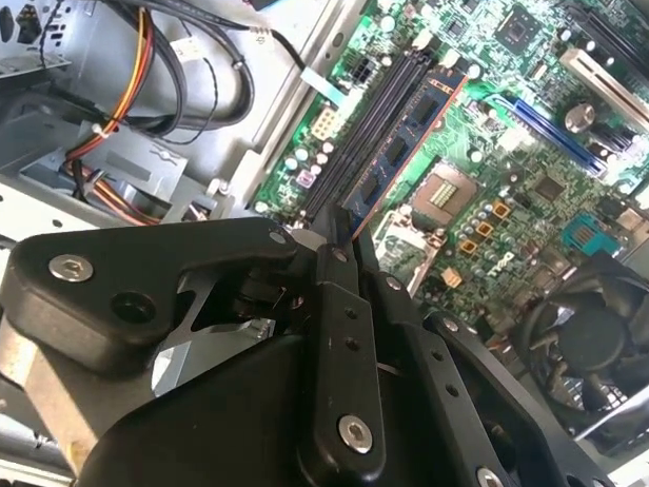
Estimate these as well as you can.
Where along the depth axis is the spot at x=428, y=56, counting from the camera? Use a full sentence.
Measured from the camera, the spot at x=428, y=56 is 25.6 centimeters away.
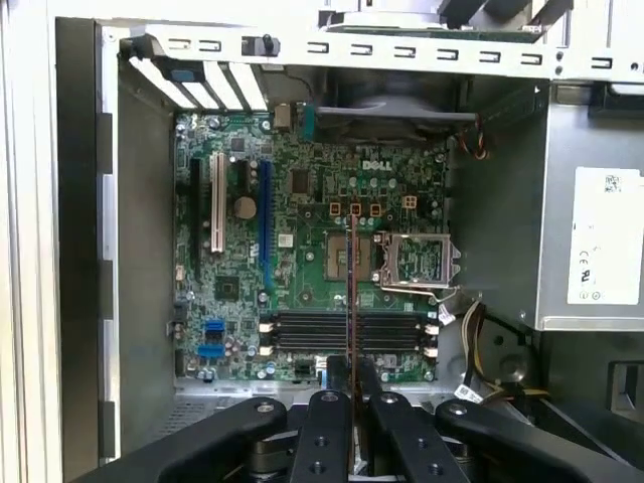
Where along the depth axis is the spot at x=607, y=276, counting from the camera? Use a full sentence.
Measured from the camera, the spot at x=607, y=276 is 22.9 centimeters away.
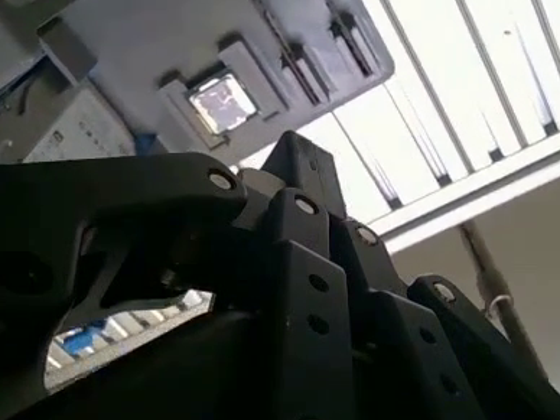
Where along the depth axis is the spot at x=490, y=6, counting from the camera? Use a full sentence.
Measured from the camera, the spot at x=490, y=6 is 34.3 centimeters away.
